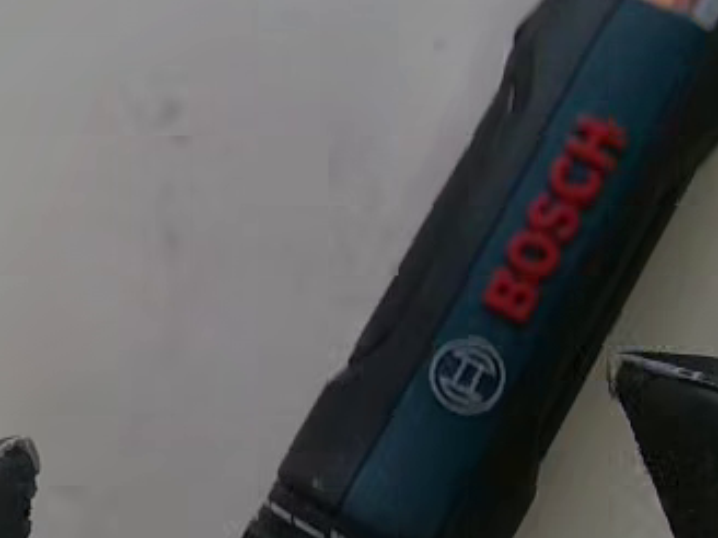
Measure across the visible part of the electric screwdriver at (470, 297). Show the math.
Physical span ≈ 3.4 cm
Endpoints: (401, 260), (594, 363)
Apparent span = sqrt((594 - 401)^2 + (363 - 260)^2) = 219 px
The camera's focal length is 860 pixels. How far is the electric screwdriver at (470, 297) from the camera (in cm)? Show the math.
Depth = focal length * physical span / apparent span = 860 * 3.4 / 219 = 13.4 cm
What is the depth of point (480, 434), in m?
0.123
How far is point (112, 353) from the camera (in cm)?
16.4
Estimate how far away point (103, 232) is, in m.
0.169
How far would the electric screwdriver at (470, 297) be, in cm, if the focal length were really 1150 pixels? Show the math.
Depth = focal length * physical span / apparent span = 1150 * 3.4 / 219 = 17.9 cm
